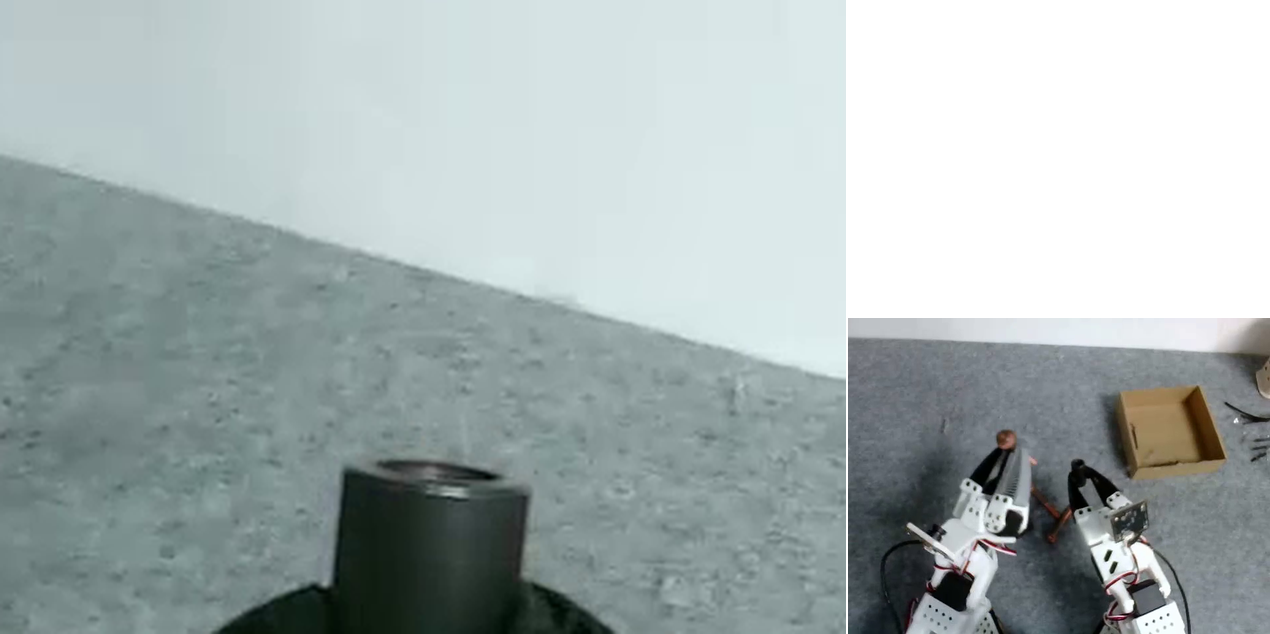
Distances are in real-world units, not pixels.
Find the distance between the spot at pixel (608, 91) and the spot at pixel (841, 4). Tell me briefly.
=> About 90 mm apart.
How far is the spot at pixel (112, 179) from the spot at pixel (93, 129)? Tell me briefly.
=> Close to 25 mm.
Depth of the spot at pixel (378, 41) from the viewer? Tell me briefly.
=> Its depth is about 509 mm.
